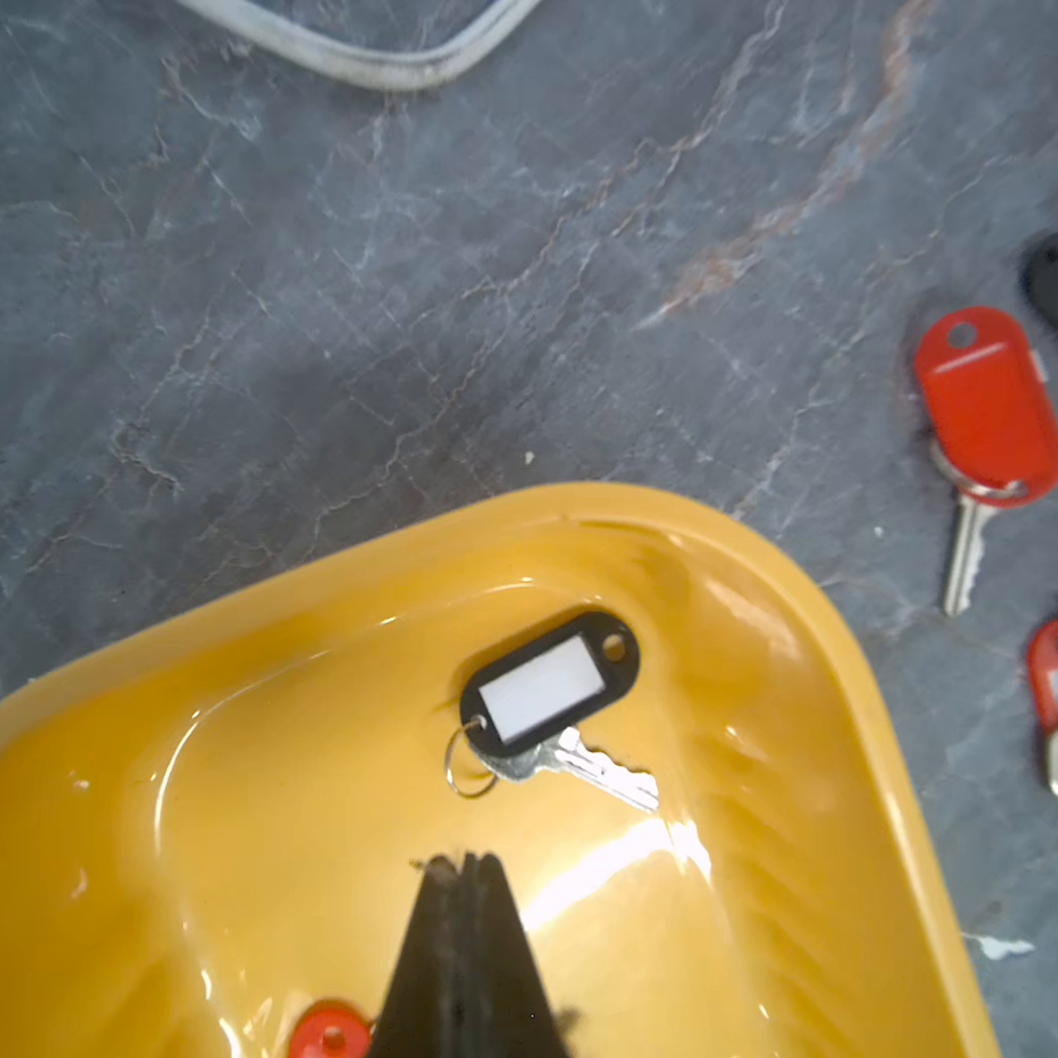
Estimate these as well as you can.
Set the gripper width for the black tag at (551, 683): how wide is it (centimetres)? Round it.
2 centimetres
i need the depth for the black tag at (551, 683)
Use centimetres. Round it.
15 centimetres
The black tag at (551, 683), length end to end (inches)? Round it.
2 inches
